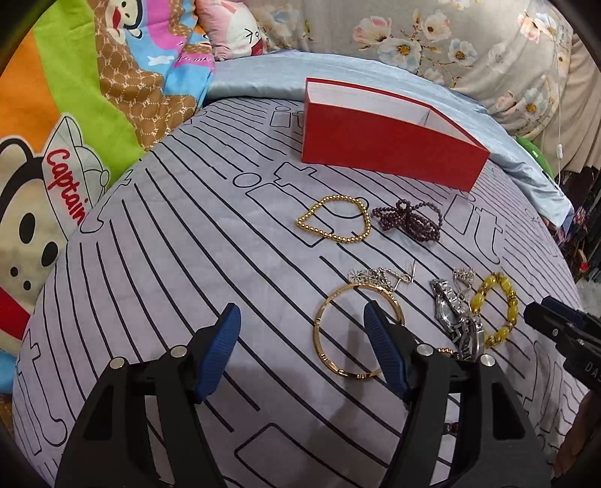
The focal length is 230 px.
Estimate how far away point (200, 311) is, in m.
0.121
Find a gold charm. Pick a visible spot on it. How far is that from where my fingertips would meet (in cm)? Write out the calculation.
Where the fingertips would meet: at (300, 304), depth ≈ 13.1 cm
Gold charm: at (357, 202), depth ≈ 19.2 cm
Forward = object depth - fingertip depth = 19.2 - 13.1 = 6.1 cm
Right of the fingertips ≈ 4.9 cm
Down from the fingertips ≈ -7.0 cm
Straight-line distance = √(forward² + right² + down²) = √(6.1² + 4.9² + (-7.0)²) = 10.5 cm
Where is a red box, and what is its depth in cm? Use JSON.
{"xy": [361, 127], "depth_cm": 19.6}
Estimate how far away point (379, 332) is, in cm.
9.5
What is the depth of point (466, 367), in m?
0.063
